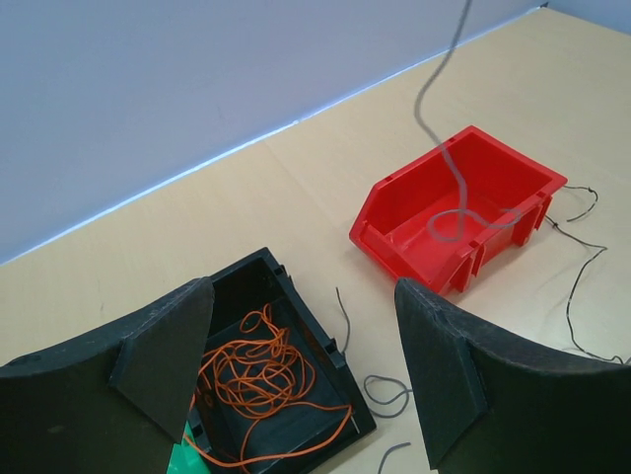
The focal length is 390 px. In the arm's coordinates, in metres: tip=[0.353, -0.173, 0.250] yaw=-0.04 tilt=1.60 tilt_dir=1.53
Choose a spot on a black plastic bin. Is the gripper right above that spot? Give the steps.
Black plastic bin: pixel (254, 281)
Going straight down, the gripper lands at: (351, 425)
Offset right in the image ≈ -0.084 m
Offset up in the image ≈ 0.132 m
Image right, in the arm's axes = (cos(yaw), sin(yaw)) = (cos(-0.04), sin(-0.04)) = (0.999, -0.040)
Image up, in the arm's axes = (-sin(yaw), cos(yaw)) = (0.040, 0.999)
Move = offset right · image right + offset up · image up = -0.084 · (0.999, -0.040) + 0.132 · (0.040, 0.999) = (-0.079, 0.135) m
Goal = tip + move = (0.353, -0.173) + (-0.079, 0.135) = (0.274, -0.038) m
Distance to move = √((-0.079)² + 0.135²) = 0.156 m
Lined up (within 0.02 m)? 0.156 ≥ 0.02, so no
